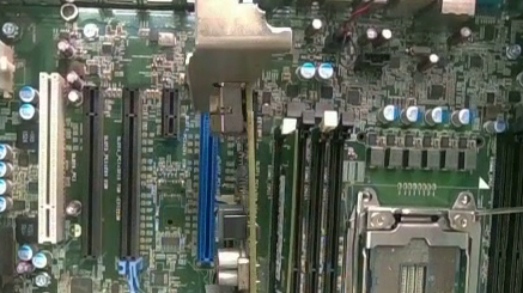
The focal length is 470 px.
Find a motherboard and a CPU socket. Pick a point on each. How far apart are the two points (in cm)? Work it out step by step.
Motherboard: pixel (402, 128), depth ≈ 25.6 cm
CPU socket: pixel (411, 279), depth ≈ 26.1 cm
Gap across the image ≈ 8.3 cm
Depth gap = 26.1 − 25.6 = 0.5 cm
Total distance = √(gap across the image² + depth gap²) = √(8.3² + 0.5²) = 8.3 cm
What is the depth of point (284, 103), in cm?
25.3
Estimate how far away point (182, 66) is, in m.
0.250
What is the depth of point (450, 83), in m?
0.256
